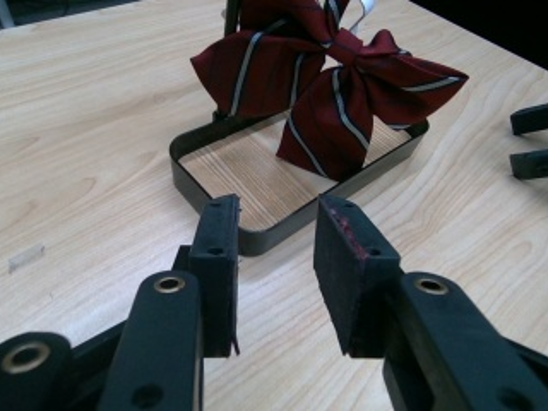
- is the striped maroon bow near (333,86) further away than 47 cm from cam
Answer yes or no.
- no
- Determine whether pixel (41,108) is positioned at a distance of less than 20 cm from the camera. Answer yes or no.
- no
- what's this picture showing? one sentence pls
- A black gripper reaches toward a dark-rimmed stand on a light wood-grain table, with a maroon striped bow on the stand.
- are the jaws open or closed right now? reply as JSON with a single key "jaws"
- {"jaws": "open"}
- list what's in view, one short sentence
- There's a striped maroon bow, a dark-rimmed stand, black gripper jaws and a light wood-grain table.
